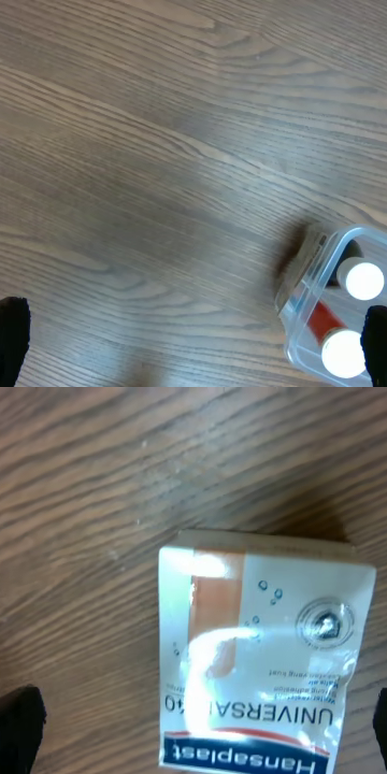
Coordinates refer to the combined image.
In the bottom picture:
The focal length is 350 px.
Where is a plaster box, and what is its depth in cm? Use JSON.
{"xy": [256, 645], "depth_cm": 13.1}
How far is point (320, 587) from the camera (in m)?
0.122
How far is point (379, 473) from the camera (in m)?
0.146
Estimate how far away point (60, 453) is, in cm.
16.0
